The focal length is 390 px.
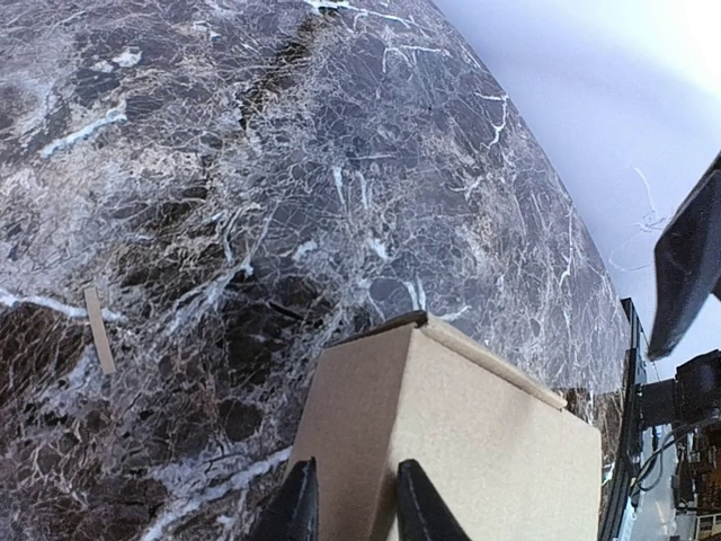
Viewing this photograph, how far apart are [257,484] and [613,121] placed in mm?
589

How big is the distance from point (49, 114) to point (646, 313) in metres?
0.810

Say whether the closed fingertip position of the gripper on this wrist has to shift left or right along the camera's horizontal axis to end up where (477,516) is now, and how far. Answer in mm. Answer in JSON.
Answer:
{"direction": "right", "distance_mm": 38}

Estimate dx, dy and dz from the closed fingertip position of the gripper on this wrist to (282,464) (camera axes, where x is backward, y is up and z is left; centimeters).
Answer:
(-4.4, -2.1, 2.9)

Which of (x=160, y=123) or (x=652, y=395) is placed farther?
(x=652, y=395)

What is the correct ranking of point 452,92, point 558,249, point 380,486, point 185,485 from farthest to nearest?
point 558,249
point 452,92
point 185,485
point 380,486

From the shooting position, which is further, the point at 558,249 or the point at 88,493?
the point at 558,249

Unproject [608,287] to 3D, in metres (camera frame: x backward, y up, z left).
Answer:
(-0.479, -0.023, -0.377)

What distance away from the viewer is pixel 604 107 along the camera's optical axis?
43.1 centimetres

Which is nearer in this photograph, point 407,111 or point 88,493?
point 88,493

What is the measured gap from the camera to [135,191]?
135mm

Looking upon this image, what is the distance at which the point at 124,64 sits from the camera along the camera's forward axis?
0.473ft

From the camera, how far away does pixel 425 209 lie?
24.4cm

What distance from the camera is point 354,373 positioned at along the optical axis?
128 mm

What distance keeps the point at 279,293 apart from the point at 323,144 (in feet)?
0.305

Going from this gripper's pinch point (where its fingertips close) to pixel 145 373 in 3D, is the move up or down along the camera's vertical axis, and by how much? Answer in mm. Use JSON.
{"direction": "up", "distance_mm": 19}

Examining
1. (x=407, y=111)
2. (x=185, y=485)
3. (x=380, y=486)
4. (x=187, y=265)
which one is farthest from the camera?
(x=407, y=111)

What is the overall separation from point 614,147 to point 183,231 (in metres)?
0.570

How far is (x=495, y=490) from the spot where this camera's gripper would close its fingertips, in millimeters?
55

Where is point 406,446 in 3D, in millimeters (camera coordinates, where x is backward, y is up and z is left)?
(-99, -48, -15)

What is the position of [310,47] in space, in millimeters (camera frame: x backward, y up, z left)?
(-231, 151, 27)

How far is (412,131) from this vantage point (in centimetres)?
26.8

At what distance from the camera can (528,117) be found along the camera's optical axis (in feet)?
1.606

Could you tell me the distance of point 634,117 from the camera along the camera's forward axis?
415 millimetres

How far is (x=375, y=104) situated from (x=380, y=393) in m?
0.207

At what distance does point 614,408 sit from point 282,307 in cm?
43.5

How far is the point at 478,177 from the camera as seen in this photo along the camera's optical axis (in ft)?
1.005
